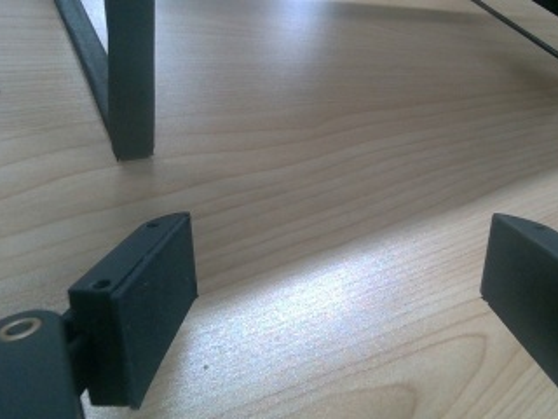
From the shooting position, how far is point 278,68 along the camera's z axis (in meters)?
0.223

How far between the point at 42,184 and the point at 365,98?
0.562ft

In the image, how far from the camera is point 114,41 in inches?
4.33

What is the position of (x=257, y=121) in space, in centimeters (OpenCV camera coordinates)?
(-1.0, -4.3, 18.5)

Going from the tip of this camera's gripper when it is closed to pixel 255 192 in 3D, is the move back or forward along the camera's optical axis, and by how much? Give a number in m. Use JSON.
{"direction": "forward", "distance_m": 0.042}

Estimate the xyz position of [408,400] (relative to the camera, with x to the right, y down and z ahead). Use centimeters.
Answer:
(4.0, 5.9, 11.3)

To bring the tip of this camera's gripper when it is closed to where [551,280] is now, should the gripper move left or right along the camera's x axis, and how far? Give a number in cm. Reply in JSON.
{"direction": "right", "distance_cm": 3.4}

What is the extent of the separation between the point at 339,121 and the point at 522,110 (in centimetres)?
17.0

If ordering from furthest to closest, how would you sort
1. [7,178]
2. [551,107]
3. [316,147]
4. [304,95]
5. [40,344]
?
[551,107], [304,95], [316,147], [7,178], [40,344]

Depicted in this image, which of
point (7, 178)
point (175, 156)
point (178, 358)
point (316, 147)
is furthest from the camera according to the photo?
point (316, 147)

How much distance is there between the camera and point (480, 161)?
0.697 ft

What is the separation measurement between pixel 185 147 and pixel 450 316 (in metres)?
0.125

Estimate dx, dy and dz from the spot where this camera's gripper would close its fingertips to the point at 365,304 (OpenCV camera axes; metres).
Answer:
(0.013, 0.026, 0.020)

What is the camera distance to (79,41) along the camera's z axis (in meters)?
0.189

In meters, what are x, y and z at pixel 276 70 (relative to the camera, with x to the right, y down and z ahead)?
(-0.001, -0.081, 0.220)

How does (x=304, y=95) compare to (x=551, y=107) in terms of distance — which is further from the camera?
(x=551, y=107)

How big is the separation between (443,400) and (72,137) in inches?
6.40

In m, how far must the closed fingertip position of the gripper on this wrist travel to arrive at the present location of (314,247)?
0.032

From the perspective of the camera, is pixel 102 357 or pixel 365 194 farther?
pixel 365 194

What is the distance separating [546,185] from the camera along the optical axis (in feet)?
0.702

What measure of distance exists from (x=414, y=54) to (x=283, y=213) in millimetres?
212

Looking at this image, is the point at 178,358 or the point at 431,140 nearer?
the point at 178,358

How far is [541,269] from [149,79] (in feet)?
0.394

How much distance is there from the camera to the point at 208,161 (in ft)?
0.525

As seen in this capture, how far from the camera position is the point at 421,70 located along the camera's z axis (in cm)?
27.4

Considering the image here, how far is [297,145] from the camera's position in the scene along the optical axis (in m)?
0.181

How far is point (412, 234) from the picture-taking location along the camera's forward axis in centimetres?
16.1
